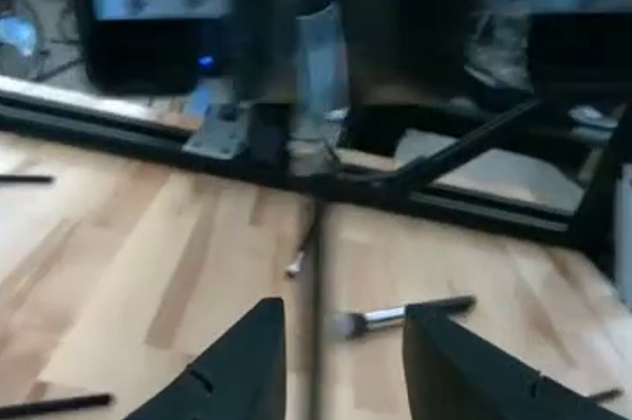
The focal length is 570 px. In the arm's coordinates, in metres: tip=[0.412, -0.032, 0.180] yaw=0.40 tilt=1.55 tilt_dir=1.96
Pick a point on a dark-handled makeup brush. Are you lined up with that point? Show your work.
Dark-handled makeup brush: pixel (356, 324)
Where the gripper would land if lowered straight down: below the picture
Offset right in the picture ≈ 0.060 m
Offset up in the picture ≈ 0.247 m
Picture right, in the arm's axes = (cos(yaw), sin(yaw)) = (cos(0.40), sin(0.40)) = (0.921, 0.389)
Picture up, in the arm's axes = (-sin(yaw), cos(yaw)) = (-0.389, 0.921)
Move = offset right · picture right + offset up · picture up = 0.060 · (0.921, 0.389) + 0.247 · (-0.389, 0.921) = (-0.041, 0.251) m
Goal = tip + move = (0.412, -0.032) + (-0.041, 0.251) = (0.371, 0.219) m
Distance to move = √((-0.041)² + 0.251²) = 0.254 m
Lined up (within 0.02 m)? 0.254 ≥ 0.02, so no
